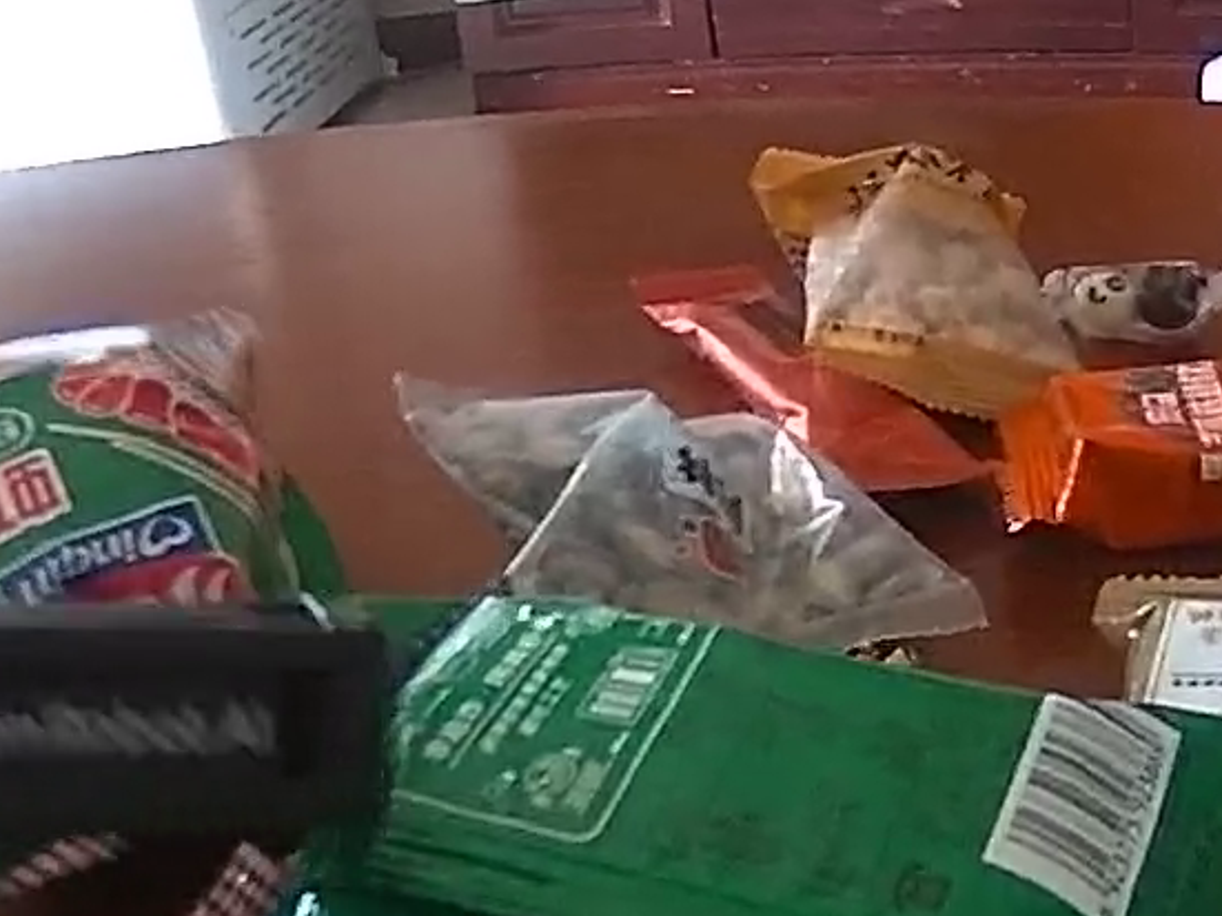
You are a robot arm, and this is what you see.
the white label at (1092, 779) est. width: 15 mm
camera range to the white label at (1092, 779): 153 mm
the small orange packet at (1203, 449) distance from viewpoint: 297 mm
